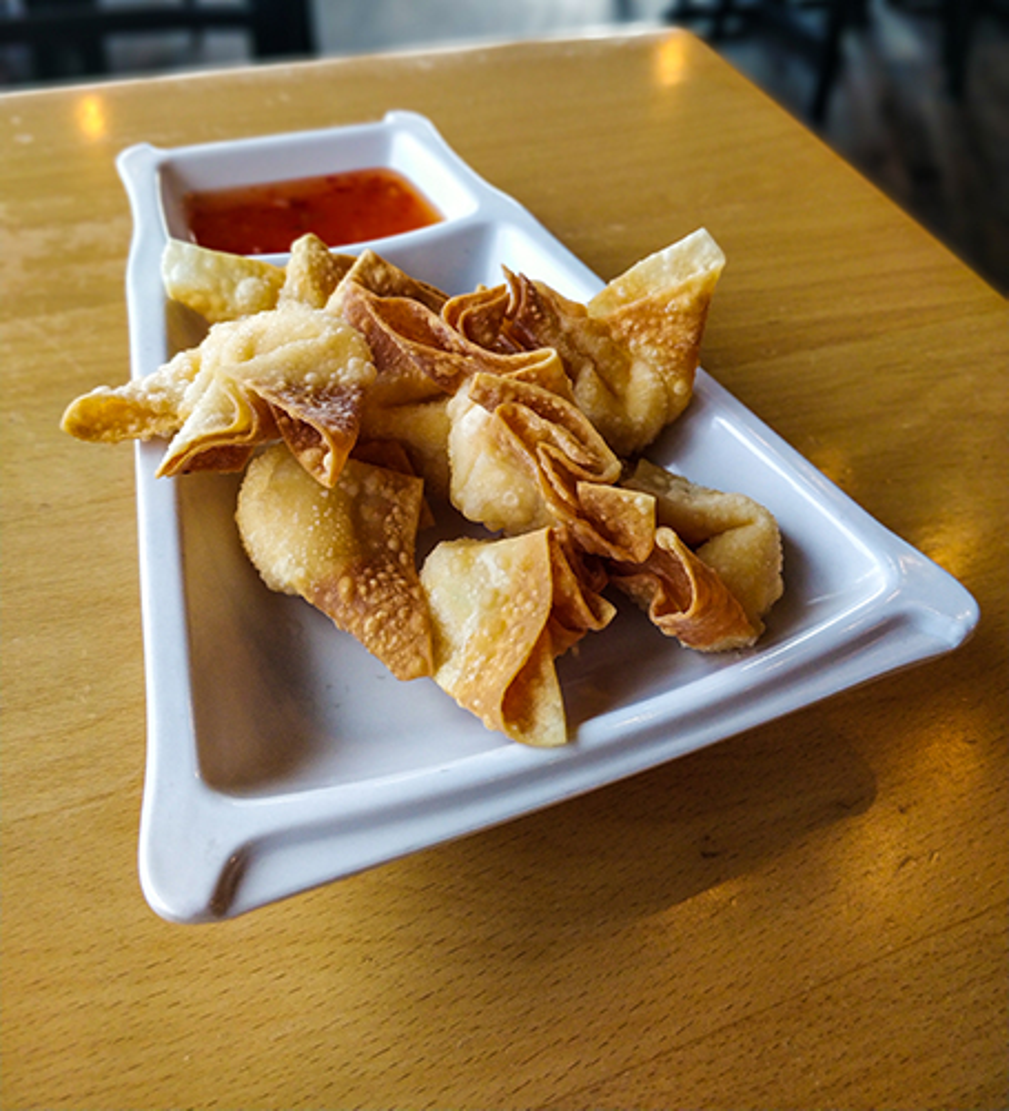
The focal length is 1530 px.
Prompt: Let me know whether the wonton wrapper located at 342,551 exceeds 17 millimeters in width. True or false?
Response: true

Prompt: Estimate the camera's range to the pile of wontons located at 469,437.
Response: 310 millimeters

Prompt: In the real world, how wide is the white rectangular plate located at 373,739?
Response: 152 millimeters

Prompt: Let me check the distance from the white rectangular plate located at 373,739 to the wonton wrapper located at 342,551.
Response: 38 millimeters

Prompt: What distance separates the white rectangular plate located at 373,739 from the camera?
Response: 296 millimeters

